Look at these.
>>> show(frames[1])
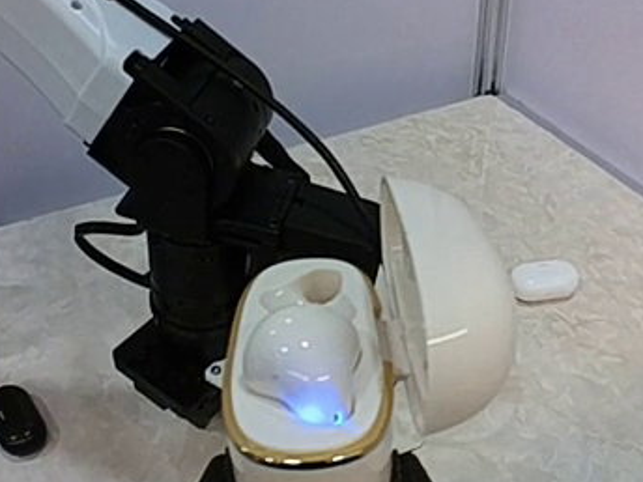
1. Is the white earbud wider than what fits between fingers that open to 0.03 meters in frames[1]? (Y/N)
N
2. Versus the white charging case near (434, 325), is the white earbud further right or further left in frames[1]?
left
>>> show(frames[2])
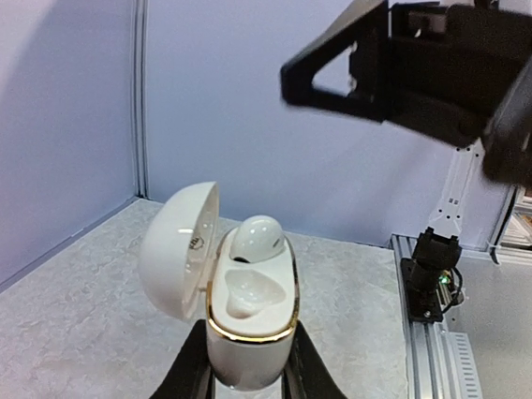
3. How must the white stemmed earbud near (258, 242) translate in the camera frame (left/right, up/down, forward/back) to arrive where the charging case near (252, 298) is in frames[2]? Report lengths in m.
left by 0.002, then down by 0.010, then back by 0.015
